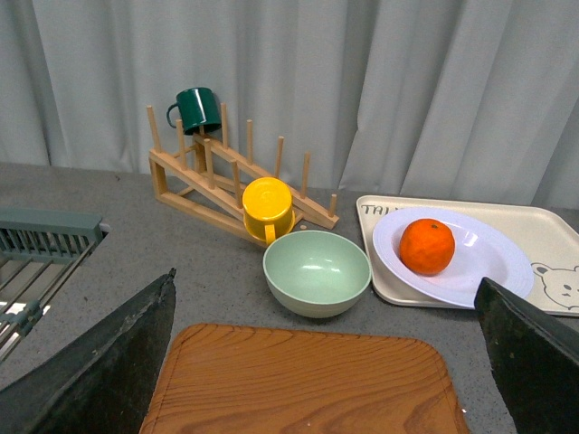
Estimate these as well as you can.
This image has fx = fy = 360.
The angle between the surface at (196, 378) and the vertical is 89°.
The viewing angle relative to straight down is 57°.
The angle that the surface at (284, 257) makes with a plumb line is 30°.
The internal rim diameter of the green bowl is 131 mm.
